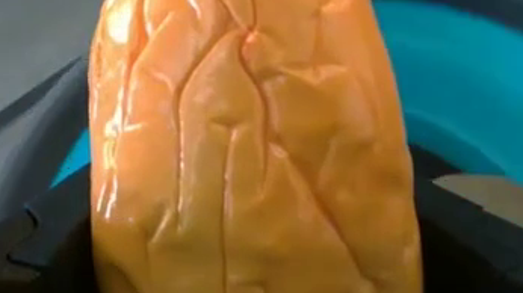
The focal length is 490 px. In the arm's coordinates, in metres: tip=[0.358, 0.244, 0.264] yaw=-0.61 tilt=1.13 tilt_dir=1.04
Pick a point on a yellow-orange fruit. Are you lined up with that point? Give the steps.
Yellow-orange fruit: pixel (253, 109)
Where the gripper would land, going straight down: (239, 168)
Gap right in the image ≈ 0.005 m
Gap up in the image ≈ -0.018 m, ignoring height (the point only appears above the landing spot because of the viewpoint)
Image right, in the arm's axes = (cos(yaw), sin(yaw)) = (cos(-0.61), sin(-0.61)) = (0.820, -0.573)
Image up, in the arm's axes = (-sin(yaw), cos(yaw)) = (0.573, 0.820)
Move = gap right × image right + gap up × image up = 0.005 × (0.820, -0.573) + (-0.018) × (0.573, 0.820) = (-0.006, -0.018) m
Target = tip + move = (0.358, 0.244) + (-0.006, -0.018) = (0.352, 0.226) m
Length of the move = √((-0.006)² + (-0.018)²) = 0.019 m
Lined up (within 0.02 m)? 0.019 < 0.02, so yes
